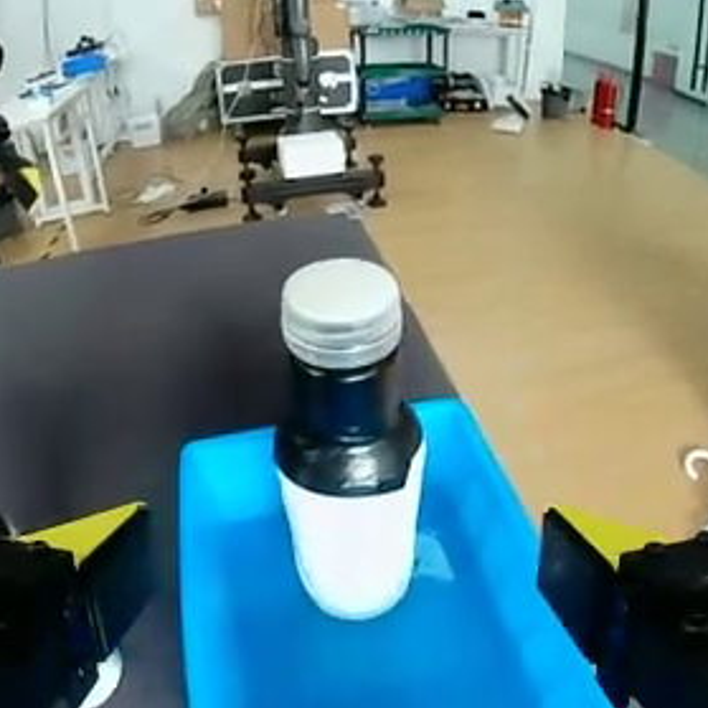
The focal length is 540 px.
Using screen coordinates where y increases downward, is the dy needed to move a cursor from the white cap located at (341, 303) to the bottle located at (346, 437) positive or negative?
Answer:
positive
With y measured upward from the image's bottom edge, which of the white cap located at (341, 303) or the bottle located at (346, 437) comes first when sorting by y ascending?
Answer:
the bottle
